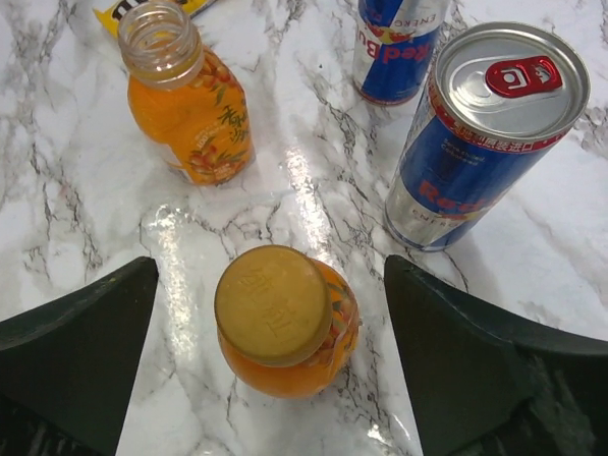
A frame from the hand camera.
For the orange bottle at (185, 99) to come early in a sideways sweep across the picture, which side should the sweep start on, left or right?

left

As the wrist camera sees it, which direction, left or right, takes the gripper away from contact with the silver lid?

left

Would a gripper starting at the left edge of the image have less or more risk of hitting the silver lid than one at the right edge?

less

